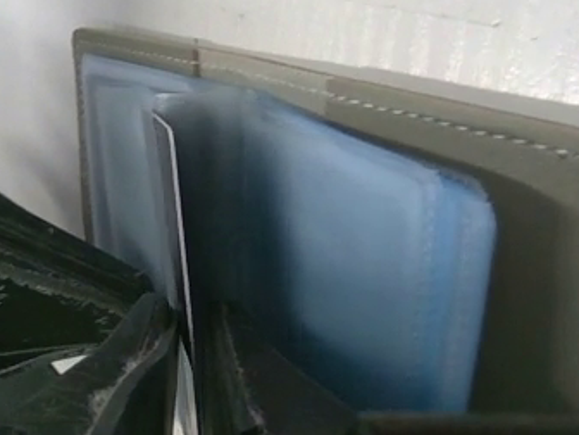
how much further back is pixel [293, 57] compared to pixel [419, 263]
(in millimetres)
27 millimeters
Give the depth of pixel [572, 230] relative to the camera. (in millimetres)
99 millimeters
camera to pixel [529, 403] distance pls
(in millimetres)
109 millimeters
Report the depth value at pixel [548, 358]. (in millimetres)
105 millimeters
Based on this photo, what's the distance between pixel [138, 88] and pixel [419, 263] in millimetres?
89 millimeters
